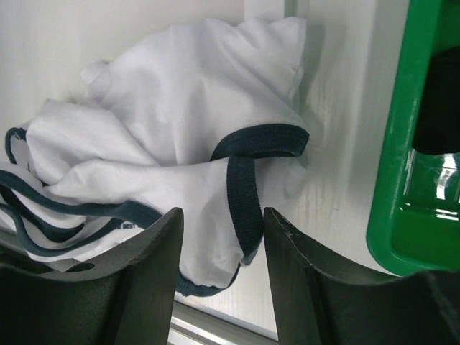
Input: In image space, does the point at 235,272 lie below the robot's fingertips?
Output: Yes
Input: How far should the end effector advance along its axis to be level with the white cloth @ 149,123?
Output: Approximately 7.4 cm
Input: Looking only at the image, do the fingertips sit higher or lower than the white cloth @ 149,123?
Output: Lower
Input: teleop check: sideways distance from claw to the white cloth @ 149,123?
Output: Left 5.3 cm
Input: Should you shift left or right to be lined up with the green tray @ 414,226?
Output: Right
